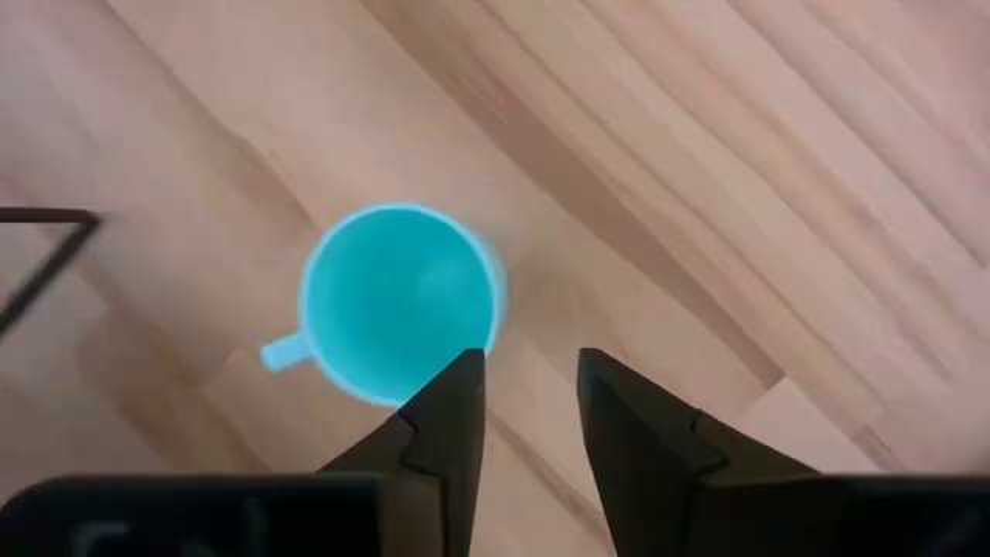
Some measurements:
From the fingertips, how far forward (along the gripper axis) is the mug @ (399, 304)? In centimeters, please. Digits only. 17.9
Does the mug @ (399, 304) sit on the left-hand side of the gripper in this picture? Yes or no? yes
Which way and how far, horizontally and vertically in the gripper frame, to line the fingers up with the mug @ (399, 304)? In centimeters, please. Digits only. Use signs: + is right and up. -6.6, -6.1
